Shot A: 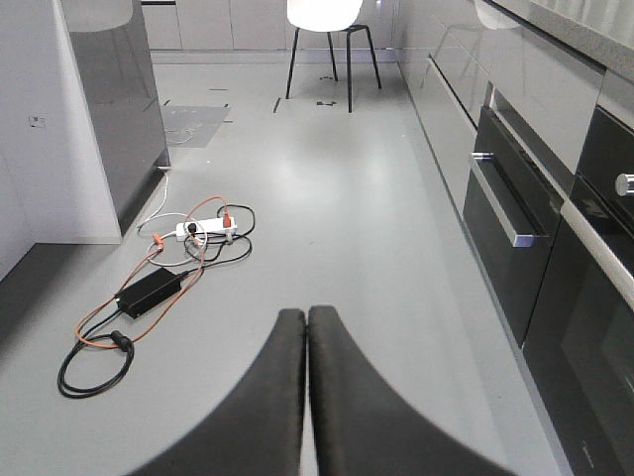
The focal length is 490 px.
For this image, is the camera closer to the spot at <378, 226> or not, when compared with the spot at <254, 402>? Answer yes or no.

no

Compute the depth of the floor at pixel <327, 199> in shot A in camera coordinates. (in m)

2.04m

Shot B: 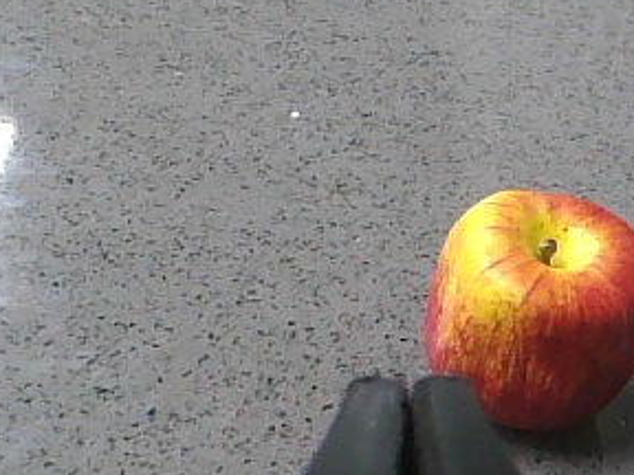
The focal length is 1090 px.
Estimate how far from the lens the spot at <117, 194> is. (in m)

0.44m

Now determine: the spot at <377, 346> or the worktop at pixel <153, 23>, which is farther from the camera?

the worktop at pixel <153, 23>

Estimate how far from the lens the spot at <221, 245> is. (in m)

0.42m

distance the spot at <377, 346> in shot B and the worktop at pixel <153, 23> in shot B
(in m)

0.24m

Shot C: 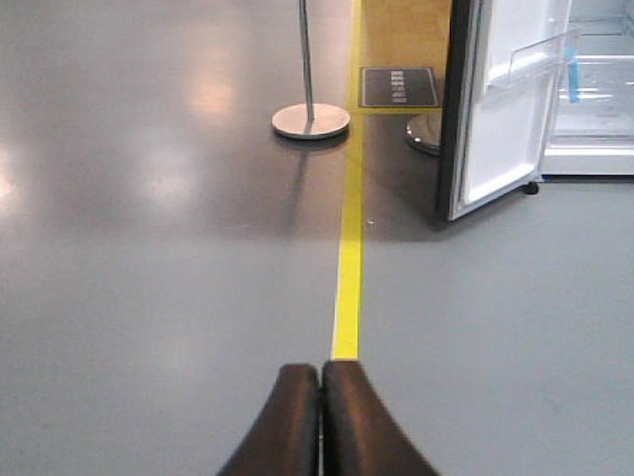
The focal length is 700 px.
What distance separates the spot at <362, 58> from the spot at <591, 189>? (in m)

1.39m

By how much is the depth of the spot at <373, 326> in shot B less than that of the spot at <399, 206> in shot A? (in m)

1.58m

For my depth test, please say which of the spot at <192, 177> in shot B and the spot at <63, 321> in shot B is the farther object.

the spot at <192, 177> in shot B

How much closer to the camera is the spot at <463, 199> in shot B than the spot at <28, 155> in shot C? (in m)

1.90m

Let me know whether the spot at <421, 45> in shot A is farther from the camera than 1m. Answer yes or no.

yes

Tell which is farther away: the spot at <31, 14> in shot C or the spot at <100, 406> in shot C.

the spot at <31, 14> in shot C

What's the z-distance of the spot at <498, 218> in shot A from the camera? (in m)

1.31m

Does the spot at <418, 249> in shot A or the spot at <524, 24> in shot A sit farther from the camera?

the spot at <418, 249> in shot A

